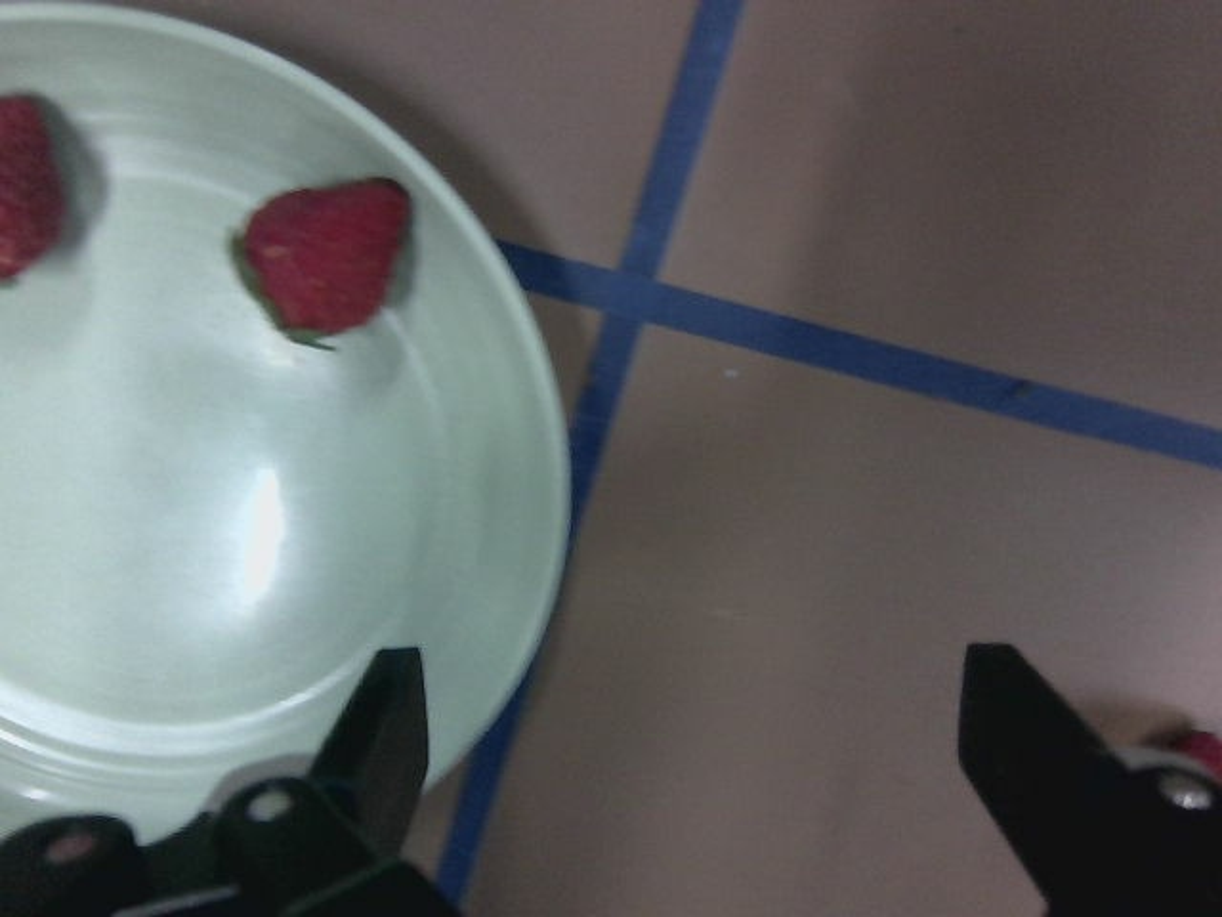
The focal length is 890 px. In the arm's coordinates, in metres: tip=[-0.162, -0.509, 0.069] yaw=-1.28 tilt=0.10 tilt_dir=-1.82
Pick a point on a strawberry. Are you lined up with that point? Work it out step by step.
Strawberry: pixel (31, 191)
Where the gripper would land: (655, 544)
Offset right in the image ≈ -0.122 m
Offset up in the image ≈ 0.087 m
Image right, in the arm's axes = (cos(yaw), sin(yaw)) = (cos(-1.28), sin(-1.28)) = (0.287, -0.958)
Image up, in the arm's axes = (-sin(yaw), cos(yaw)) = (0.958, 0.287)
Move = offset right × image right + offset up × image up = -0.122 × (0.287, -0.958) + 0.087 × (0.958, 0.287) = (0.048, 0.142) m
Goal = tip + move = (-0.162, -0.509) + (0.048, 0.142) = (-0.114, -0.367) m
Distance to move = √(0.048² + 0.142²) = 0.150 m
Lined up (within 0.02 m)? 0.150 ≥ 0.02, so no
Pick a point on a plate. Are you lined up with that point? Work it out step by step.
Plate: pixel (243, 507)
Where the gripper would land: (655, 544)
Offset right in the image ≈ -0.096 m
Offset up in the image ≈ 0.016 m
Image right, in the arm's axes = (cos(yaw), sin(yaw)) = (cos(-1.28), sin(-1.28)) = (0.287, -0.958)
Image up, in the arm's axes = (-sin(yaw), cos(yaw)) = (0.958, 0.287)
Move = offset right × image right + offset up × image up = -0.096 × (0.287, -0.958) + 0.016 × (0.958, 0.287) = (-0.012, 0.097) m
Goal = tip + move = (-0.162, -0.509) + (-0.012, 0.097) = (-0.174, -0.412) m
Distance to move = √((-0.012)² + 0.097²) = 0.098 m
Lined up (within 0.02 m)? 0.098 ≥ 0.02, so no
